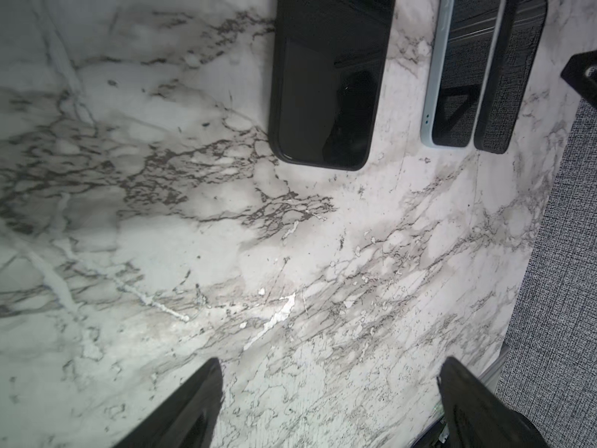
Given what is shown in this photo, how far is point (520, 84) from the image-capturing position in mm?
258

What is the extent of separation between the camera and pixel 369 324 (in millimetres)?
243

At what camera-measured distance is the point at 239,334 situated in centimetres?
17.1

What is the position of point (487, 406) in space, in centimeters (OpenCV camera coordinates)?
(5.1, 4.6, 6.0)

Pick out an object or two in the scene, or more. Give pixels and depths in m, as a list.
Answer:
- black phone case (329,85): 0.148 m

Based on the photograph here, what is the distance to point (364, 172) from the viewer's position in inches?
7.50

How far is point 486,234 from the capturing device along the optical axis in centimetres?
33.4

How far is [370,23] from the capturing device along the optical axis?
150 millimetres

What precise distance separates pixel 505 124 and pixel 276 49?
28.2 centimetres

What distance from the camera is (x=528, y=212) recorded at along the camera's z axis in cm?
40.4

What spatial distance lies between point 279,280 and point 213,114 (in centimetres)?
10.3

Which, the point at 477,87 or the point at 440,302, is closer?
the point at 477,87

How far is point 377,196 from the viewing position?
204mm

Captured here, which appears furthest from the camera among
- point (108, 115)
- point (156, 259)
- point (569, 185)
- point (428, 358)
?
point (569, 185)

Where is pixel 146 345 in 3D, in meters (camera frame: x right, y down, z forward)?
(-0.081, 0.061, 0.145)

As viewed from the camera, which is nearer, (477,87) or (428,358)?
(477,87)

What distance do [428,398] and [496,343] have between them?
271 mm

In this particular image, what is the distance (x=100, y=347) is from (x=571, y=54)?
62.0cm
